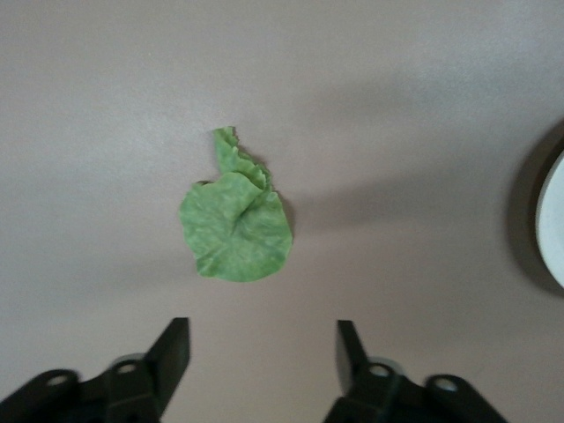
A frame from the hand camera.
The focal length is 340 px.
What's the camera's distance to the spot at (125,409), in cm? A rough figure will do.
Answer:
9 centimeters
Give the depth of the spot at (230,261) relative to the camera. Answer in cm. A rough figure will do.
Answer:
33 centimeters
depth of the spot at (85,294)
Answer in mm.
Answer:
348 millimeters
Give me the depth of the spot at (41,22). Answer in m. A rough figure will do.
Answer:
0.28 meters
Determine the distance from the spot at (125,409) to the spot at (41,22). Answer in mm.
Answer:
326 millimeters
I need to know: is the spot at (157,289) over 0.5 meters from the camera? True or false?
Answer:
false
